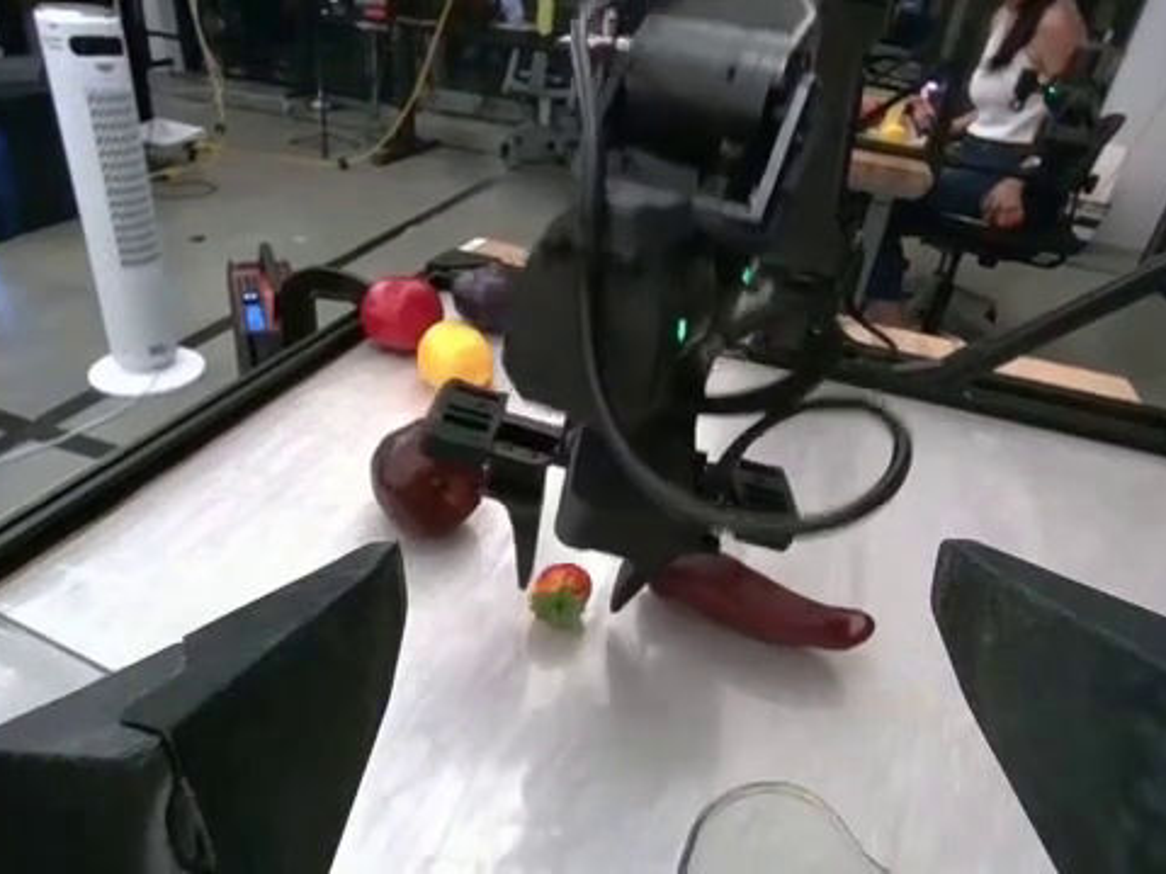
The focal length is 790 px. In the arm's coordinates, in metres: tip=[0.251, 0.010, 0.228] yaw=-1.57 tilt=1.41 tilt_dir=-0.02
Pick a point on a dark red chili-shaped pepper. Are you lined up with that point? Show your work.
Dark red chili-shaped pepper: at (761, 603)
Going straight down, the gripper lands: below the image
Offset right in the image ≈ 0.105 m
Offset up in the image ≈ 0.239 m
Image right, in the arm's axes = (cos(yaw), sin(yaw)) = (cos(-1.57), sin(-1.57)) = (0.001, -1.000)
Image up, in the arm's axes = (-sin(yaw), cos(yaw)) = (1.000, 0.001)
Move = offset right × image right + offset up × image up = 0.105 × (0.001, -1.000) + 0.239 × (1.000, 0.001) = (0.239, -0.105) m
Target = tip + move = (0.251, 0.010) + (0.239, -0.105) = (0.490, -0.095) m
Length of the move = √(0.239² + (-0.105)²) = 0.261 m
Lined up (within 0.02 m)? 0.261 ≥ 0.02, so no
